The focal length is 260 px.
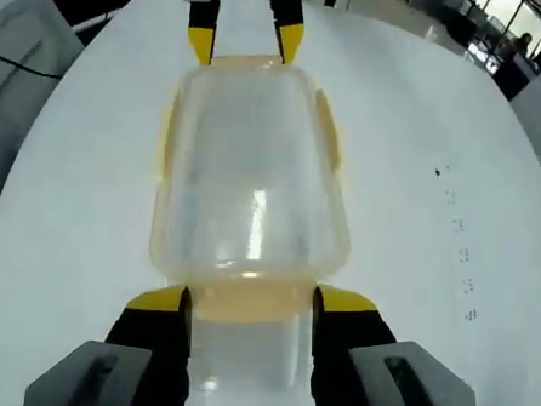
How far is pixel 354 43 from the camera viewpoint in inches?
17.20

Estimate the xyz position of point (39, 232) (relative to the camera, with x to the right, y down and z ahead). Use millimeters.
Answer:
(-245, 41, 192)

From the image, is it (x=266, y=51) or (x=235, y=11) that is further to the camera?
(x=235, y=11)

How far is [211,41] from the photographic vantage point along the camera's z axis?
0.177m

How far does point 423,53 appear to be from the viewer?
1.659 ft

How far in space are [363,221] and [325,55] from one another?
30.4 centimetres

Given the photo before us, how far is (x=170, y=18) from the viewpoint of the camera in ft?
1.254

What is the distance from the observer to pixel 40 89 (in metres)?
0.259

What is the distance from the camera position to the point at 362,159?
30.1 centimetres

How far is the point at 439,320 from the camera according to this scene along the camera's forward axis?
23.0 cm

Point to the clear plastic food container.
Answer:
[250, 183]

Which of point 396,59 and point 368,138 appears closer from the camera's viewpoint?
point 368,138

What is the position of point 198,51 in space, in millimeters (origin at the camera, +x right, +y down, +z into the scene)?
(-59, -127, 183)

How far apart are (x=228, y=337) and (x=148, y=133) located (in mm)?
233

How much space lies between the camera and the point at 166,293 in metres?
0.098

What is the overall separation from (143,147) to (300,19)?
0.686 ft

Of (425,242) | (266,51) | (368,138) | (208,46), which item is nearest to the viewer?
(208,46)

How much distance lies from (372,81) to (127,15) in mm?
521
